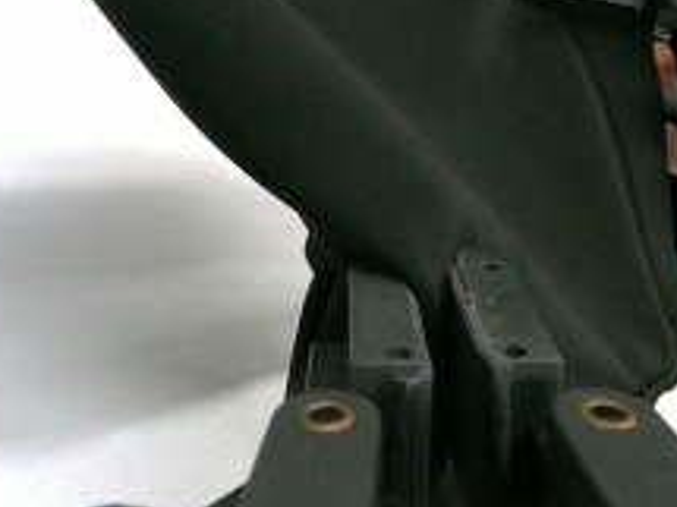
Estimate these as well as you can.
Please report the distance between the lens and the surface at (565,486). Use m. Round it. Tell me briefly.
Estimated at 0.07 metres.
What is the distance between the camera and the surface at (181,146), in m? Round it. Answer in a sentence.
I'd estimate 0.31 metres.
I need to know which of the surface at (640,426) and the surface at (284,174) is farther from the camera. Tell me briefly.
The surface at (284,174), by depth.
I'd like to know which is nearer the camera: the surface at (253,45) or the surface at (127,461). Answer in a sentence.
That would be the surface at (253,45).
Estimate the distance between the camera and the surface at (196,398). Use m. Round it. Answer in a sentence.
It's about 0.26 metres away.
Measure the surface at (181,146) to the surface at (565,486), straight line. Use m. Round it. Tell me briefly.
0.27 metres or so.
